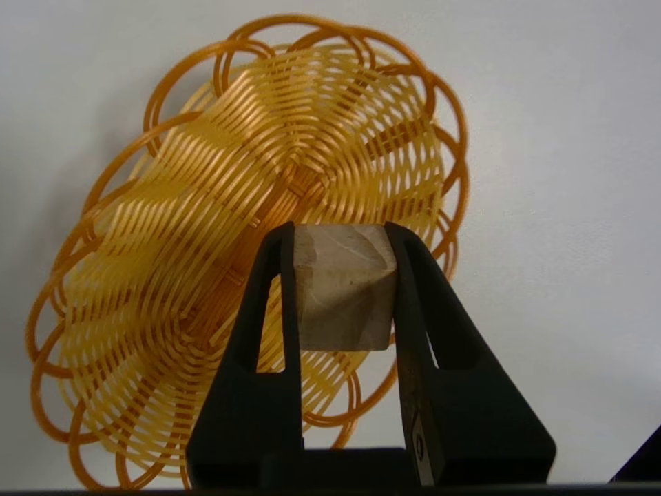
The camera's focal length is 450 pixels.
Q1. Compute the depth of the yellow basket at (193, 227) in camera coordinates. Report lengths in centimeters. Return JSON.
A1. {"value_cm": 17.1}

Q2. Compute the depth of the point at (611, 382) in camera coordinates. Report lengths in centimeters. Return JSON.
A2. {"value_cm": 26.6}

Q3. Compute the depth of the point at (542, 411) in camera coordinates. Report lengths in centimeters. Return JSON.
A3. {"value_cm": 25.8}

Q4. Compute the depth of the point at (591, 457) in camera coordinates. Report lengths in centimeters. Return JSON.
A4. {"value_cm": 27.1}

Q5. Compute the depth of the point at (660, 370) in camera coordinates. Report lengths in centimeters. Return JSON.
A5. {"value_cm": 27.2}

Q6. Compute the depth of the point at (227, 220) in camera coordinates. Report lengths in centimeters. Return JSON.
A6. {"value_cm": 17.6}

